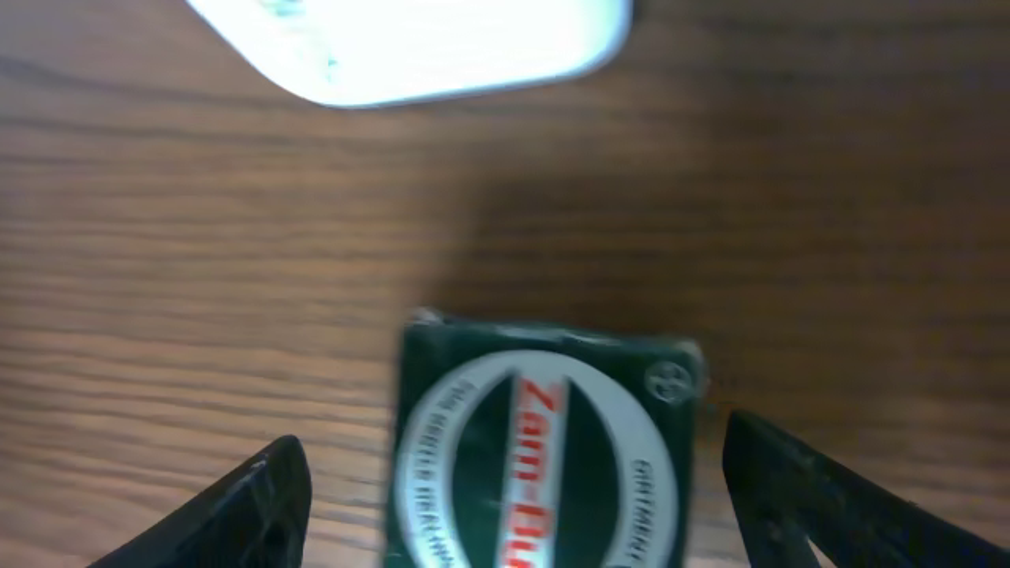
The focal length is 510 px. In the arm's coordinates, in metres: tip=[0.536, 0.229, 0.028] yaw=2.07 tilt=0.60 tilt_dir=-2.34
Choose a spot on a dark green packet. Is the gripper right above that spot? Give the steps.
Dark green packet: pixel (545, 412)
Where the gripper would land: (499, 469)
Offset right in the picture ≈ 0.010 m
Offset up in the picture ≈ 0.012 m
Picture right, in the arm's axes = (cos(yaw), sin(yaw)) = (cos(2.07), sin(2.07)) = (-0.479, 0.878)
Picture up, in the arm's axes = (-sin(yaw), cos(yaw)) = (-0.878, -0.479)
Move = offset right × picture right + offset up × picture up = 0.010 × (-0.479, 0.878) + 0.012 × (-0.878, -0.479) = (-0.015, 0.003) m
New position = tip + move = (0.536, 0.229) + (-0.015, 0.003) = (0.521, 0.232) m
Distance to move = √((-0.015)² + 0.003²) = 0.015 m
Lined up (within 0.02 m)? 0.015 < 0.02, so yes
